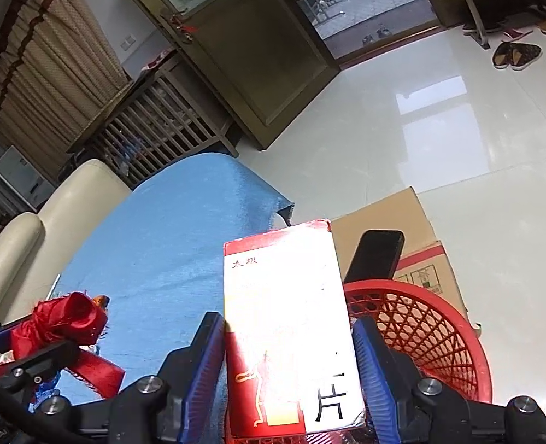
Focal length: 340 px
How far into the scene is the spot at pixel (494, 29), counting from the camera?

Approximately 1.54 metres.

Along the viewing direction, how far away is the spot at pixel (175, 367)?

Approximately 0.08 metres.

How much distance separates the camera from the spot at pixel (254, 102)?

Approximately 2.08 metres.

